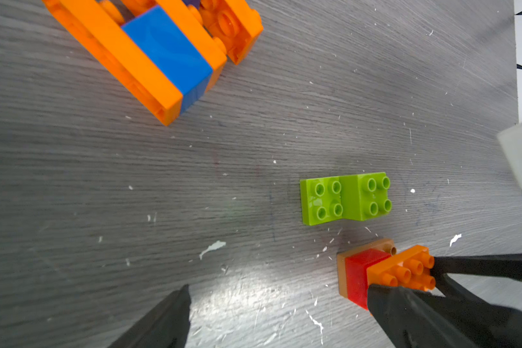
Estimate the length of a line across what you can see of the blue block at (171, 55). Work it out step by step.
Real span ~ 1.9 cm
Endpoints: (157, 66), (191, 42)
Span in pixels = sqrt((191 - 157)**2 + (66 - 42)**2) = 42 px
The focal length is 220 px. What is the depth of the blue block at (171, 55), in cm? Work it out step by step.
Distance from the camera = focal length * real span / span in pixels = 220 * 1.9 / 42 = 10.0 cm
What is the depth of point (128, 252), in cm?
11.0
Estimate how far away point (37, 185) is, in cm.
9.4
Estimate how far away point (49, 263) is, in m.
0.10
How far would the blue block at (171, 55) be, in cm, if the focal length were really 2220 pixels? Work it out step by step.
Distance from the camera = focal length * real span / span in pixels = 2220 * 1.9 / 42 = 100.4 cm
